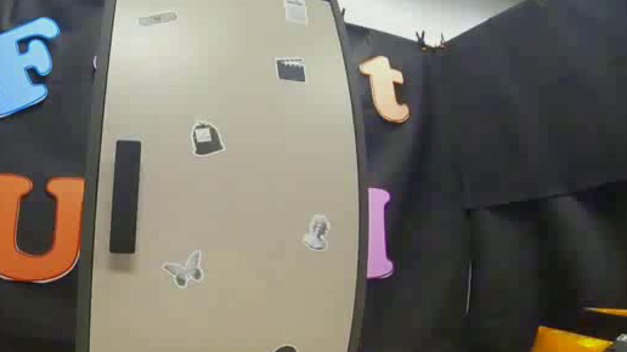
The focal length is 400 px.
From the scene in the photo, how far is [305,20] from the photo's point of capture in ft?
1.986

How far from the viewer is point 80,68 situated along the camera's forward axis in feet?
2.926

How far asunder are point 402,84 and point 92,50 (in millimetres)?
1000

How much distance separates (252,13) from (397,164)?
77.0cm

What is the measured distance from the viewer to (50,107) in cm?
81.8

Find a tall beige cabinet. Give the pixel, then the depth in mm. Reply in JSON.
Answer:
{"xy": [221, 215], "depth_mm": 470}

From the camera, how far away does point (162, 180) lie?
17.48 inches

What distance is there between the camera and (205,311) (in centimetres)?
43.7

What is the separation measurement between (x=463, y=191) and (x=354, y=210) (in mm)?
824

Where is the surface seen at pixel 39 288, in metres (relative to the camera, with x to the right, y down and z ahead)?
(-0.595, 0.293, 0.675)

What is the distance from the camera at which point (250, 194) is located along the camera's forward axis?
494 millimetres

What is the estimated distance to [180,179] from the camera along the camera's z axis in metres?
0.455

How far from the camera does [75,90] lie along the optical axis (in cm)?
86.6

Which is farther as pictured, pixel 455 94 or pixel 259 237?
pixel 455 94

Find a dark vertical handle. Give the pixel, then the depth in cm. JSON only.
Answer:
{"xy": [125, 197], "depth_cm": 40.5}

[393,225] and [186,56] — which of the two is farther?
[393,225]

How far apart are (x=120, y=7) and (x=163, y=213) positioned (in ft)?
1.151

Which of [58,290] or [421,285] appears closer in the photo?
[58,290]

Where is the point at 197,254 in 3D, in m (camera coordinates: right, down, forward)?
(-0.137, 0.108, 0.446)
